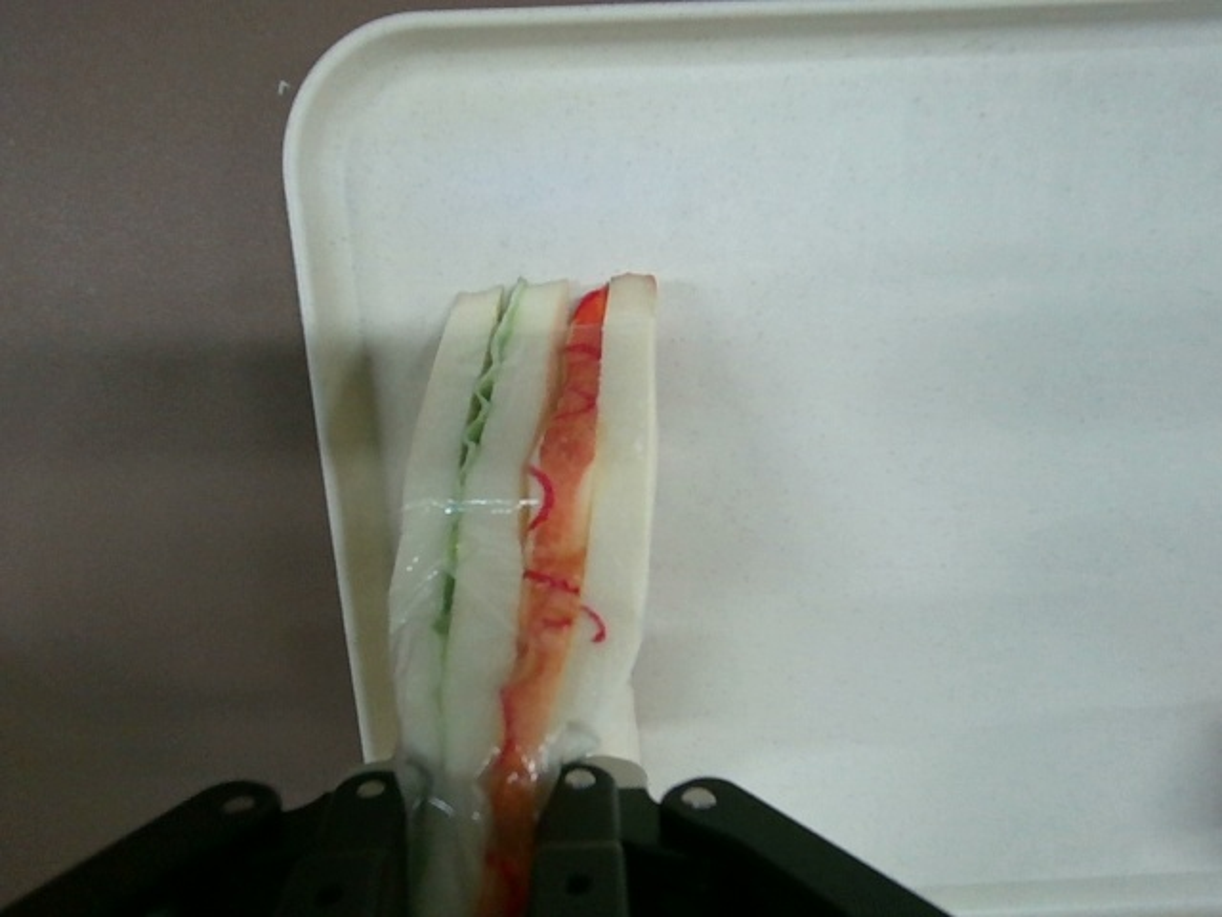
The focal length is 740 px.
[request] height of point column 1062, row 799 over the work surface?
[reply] 0.000 meters
